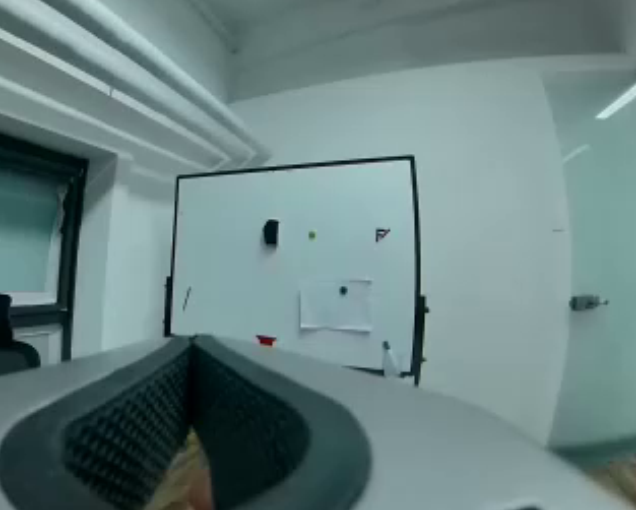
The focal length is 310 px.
measured depth of the paper at (336,303): 1.4 m
measured depth of the spot at (210,29): 2.0 m
measured depth of the spot at (84,9): 0.5 m
measured depth of the spot at (179,279): 1.5 m
measured depth of the spot at (137,129): 1.4 m
measured depth of the spot at (389,88): 2.1 m
foreground pick, the spot at (287,1) vs the spot at (129,326): the spot at (129,326)
